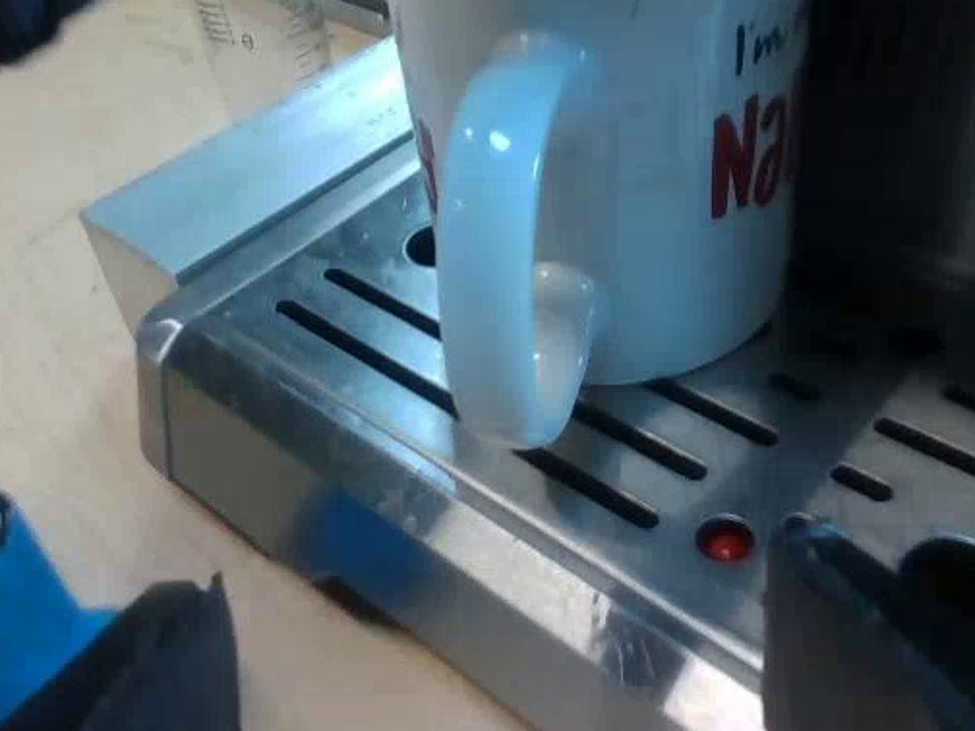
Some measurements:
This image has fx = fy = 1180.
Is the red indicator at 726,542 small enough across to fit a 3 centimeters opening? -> yes
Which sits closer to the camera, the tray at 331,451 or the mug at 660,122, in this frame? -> The nearer one is the mug.
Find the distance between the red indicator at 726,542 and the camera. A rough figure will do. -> About 22 centimeters from the camera.
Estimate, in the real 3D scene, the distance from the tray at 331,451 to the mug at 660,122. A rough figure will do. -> Just about 10 centimeters.
